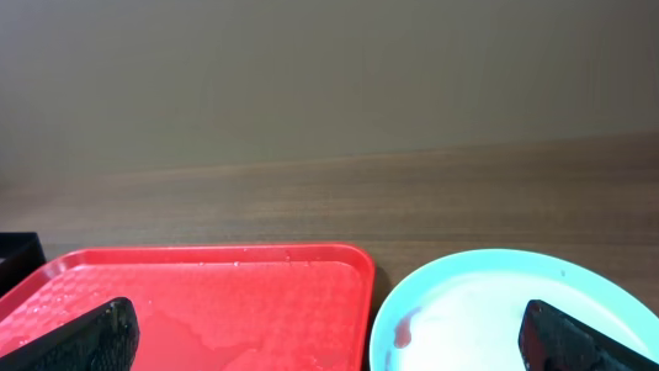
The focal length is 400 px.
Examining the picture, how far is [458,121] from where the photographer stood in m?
0.579

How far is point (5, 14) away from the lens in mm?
646

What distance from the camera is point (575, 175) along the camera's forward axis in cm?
46.4

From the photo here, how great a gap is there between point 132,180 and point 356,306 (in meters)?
0.541

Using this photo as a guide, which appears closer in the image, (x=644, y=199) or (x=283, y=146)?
(x=644, y=199)

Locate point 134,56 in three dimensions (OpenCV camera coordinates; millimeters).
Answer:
(-315, -210, 637)

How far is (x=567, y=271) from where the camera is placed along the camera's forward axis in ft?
0.998

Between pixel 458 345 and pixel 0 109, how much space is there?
0.892 m

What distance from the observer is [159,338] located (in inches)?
13.97

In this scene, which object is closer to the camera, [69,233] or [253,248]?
[253,248]

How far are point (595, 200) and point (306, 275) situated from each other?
1.021ft

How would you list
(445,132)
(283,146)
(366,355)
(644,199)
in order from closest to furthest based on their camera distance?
(366,355), (644,199), (445,132), (283,146)

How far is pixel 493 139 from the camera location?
0.582 metres

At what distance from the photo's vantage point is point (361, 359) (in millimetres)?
288

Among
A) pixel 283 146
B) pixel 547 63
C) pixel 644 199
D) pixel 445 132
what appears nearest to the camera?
pixel 644 199

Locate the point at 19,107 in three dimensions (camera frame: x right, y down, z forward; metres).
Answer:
(-0.583, -0.146, 0.738)

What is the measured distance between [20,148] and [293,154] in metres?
0.574

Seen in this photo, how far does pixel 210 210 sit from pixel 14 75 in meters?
0.484

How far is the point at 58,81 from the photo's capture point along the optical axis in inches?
27.23

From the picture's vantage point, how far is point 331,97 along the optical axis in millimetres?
603

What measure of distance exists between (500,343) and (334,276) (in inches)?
6.06

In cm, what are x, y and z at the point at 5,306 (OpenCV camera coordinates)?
(-34.6, 12.9, 42.8)

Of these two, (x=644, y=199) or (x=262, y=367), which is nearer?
(x=262, y=367)
